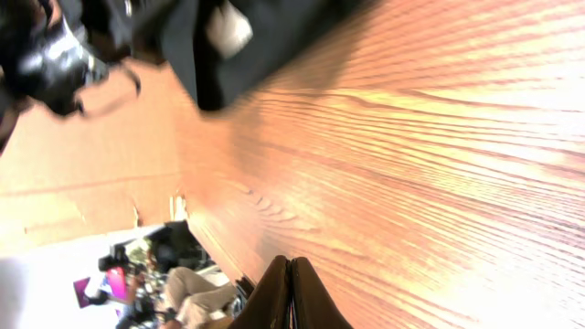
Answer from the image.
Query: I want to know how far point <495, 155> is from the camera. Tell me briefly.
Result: Relative to the camera, point <495, 155> sits at a depth of 19.1 centimetres.
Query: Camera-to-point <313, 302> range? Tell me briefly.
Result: Point <313, 302> appears at a camera distance of 6.3 centimetres.
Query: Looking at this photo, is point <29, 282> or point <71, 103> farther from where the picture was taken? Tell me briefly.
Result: Out of point <29, 282> and point <71, 103>, the one further from the camera is point <29, 282>.
